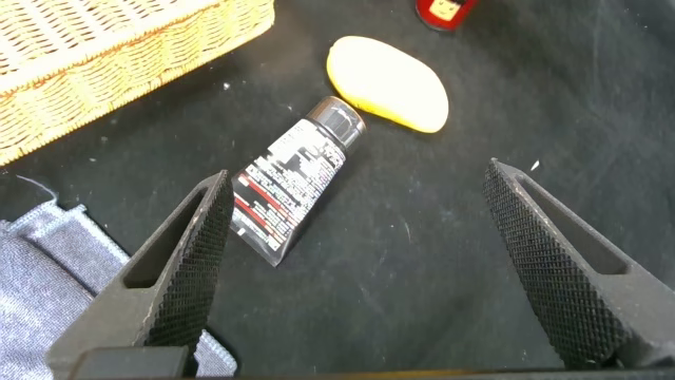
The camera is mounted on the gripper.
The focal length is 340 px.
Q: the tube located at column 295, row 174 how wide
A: about 5.3 centimeters
